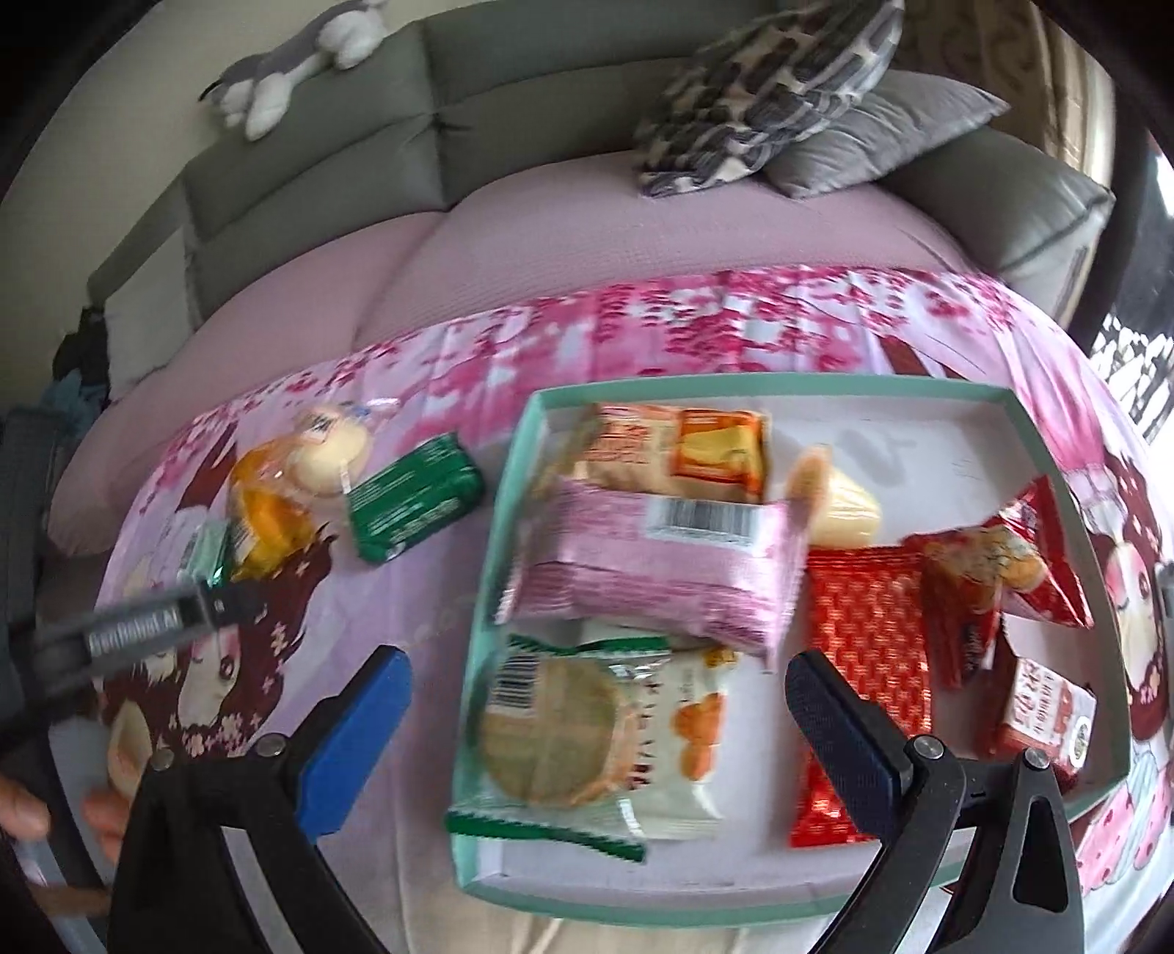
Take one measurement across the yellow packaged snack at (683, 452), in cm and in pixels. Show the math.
Real size ≈ 8.5 cm
Endpoints: (572, 445), (765, 458)
Size in pixels = √((765 − 572)² + (458 − 445)²) = 193 px
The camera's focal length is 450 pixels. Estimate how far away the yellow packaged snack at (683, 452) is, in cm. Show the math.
Depth = focal length × real size / size in pixels = 450 × 8.5 / 193 = 19.8 cm
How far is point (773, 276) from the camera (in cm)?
30.8
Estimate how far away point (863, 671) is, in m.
0.139
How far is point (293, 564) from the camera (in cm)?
23.5
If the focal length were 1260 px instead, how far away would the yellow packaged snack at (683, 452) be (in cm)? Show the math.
Depth = focal length × real size / size in pixels = 1260 × 8.5 / 193 = 55.5 cm
